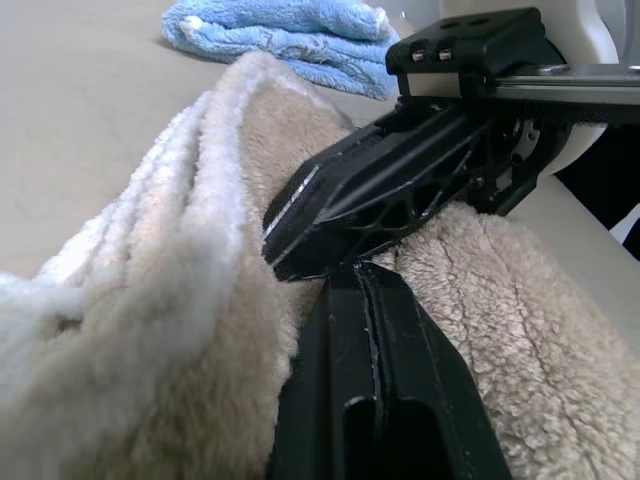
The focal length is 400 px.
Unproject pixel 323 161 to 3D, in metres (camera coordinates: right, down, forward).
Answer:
(0.001, -0.022, 0.106)

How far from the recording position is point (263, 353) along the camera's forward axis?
0.062m

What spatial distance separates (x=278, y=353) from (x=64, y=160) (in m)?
0.125

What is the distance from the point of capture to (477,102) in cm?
10.7

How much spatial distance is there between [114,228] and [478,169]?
9.8cm

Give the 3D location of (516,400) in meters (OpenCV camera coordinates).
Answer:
(0.036, 0.029, 0.071)

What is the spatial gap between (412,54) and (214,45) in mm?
170

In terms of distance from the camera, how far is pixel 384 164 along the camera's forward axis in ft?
0.318

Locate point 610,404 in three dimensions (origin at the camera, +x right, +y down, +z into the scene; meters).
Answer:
(0.053, 0.029, 0.070)

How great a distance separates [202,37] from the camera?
24.3cm

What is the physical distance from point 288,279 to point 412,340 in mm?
35

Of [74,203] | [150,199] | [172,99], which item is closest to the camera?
[150,199]

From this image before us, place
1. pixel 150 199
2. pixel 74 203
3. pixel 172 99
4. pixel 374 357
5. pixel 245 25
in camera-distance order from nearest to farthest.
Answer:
pixel 374 357 → pixel 150 199 → pixel 74 203 → pixel 172 99 → pixel 245 25

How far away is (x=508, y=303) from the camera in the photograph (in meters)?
0.089

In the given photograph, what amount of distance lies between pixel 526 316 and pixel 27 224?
0.134 metres

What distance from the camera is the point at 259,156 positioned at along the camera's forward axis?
4.55 inches

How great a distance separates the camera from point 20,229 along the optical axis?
11.1 centimetres

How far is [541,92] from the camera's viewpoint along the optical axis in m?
0.097

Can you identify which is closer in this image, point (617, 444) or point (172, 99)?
point (617, 444)

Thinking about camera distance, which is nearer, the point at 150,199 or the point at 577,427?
the point at 577,427

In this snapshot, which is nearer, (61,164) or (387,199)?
(387,199)

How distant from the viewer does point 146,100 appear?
0.189m
